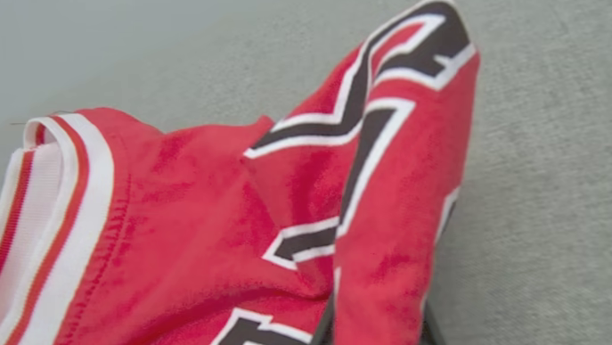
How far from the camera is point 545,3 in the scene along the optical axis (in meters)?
0.18

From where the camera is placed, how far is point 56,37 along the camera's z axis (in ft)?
2.41

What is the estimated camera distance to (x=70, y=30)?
721mm

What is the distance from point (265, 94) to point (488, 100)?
0.11m

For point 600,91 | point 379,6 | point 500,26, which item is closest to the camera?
point 600,91

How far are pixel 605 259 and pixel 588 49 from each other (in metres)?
0.09

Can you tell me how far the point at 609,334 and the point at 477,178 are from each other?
0.06 metres

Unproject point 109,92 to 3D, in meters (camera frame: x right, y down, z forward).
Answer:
(-0.138, -0.056, 0.339)

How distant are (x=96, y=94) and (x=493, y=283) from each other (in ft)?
1.06

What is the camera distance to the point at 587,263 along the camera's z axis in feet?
0.34

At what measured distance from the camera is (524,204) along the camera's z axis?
0.12m

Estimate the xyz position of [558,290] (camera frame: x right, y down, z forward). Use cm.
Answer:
(6.4, 3.0, 10.3)

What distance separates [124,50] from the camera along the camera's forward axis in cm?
73.3

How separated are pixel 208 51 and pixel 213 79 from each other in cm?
5.0

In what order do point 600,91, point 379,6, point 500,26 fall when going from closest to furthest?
point 600,91 → point 500,26 → point 379,6

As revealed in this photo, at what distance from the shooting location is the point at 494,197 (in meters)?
0.13

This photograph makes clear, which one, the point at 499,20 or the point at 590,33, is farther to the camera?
the point at 499,20

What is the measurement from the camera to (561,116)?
5.42 inches

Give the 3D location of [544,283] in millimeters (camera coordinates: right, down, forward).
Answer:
(62, 29, 106)

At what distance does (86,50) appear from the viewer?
29.27 inches

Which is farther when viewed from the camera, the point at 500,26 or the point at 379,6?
the point at 379,6
